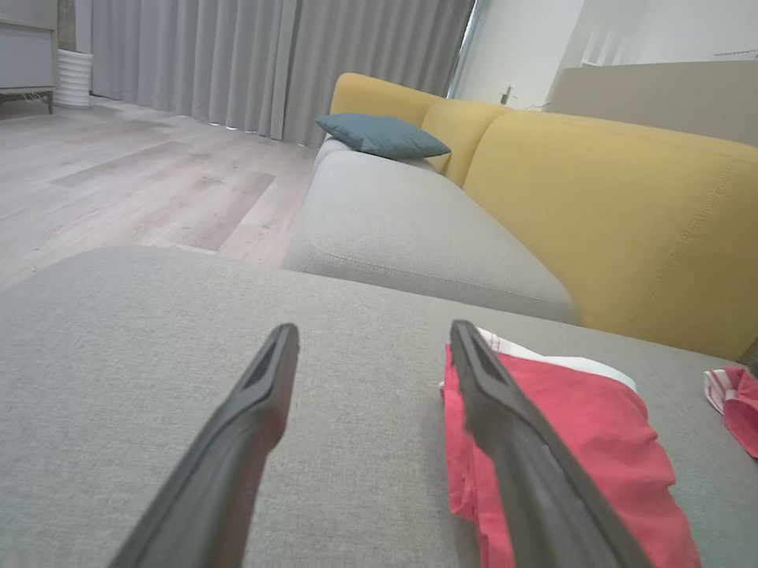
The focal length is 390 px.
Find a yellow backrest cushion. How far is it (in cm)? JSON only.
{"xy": [672, 219], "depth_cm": 62.6}
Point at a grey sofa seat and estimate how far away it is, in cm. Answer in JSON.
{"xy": [394, 231], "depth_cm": 72.8}
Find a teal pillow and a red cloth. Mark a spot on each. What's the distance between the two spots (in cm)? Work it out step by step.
Teal pillow: at (384, 136), depth ≈ 162.6 cm
Red cloth: at (591, 407), depth ≈ 23.8 cm
Offset across the image ≈ 76.8 cm
Depth offset = 162.6 - 23.8 = 138.8 cm
Straight-line distance = √(offset across the image² + depth offset²) = √(76.8² + 138.8²) = 158.6 cm
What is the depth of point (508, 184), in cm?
122.0
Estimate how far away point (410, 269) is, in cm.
66.4
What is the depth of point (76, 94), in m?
2.577
